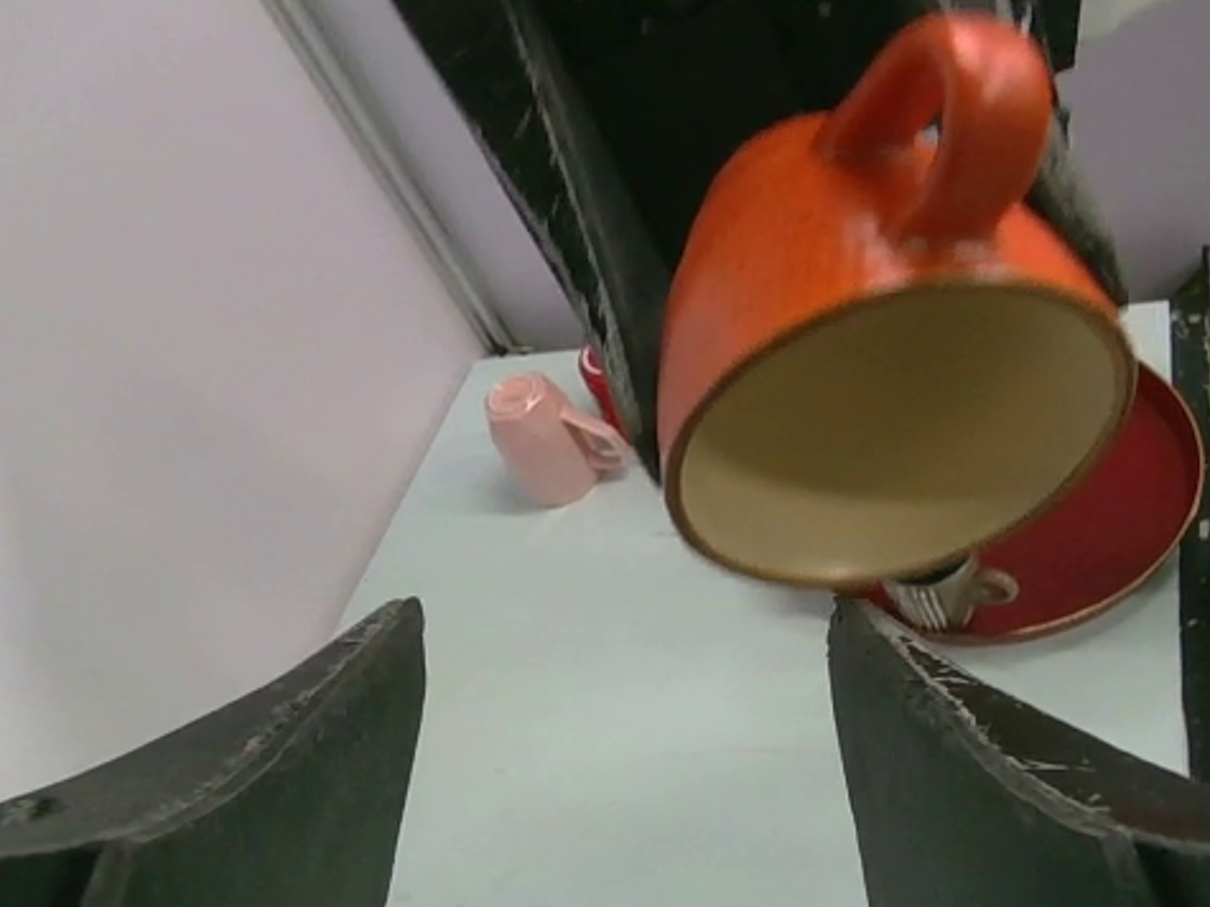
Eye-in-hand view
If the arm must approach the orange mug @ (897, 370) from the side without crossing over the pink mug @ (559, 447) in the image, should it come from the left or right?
right
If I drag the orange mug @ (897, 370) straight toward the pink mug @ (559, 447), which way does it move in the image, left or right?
left
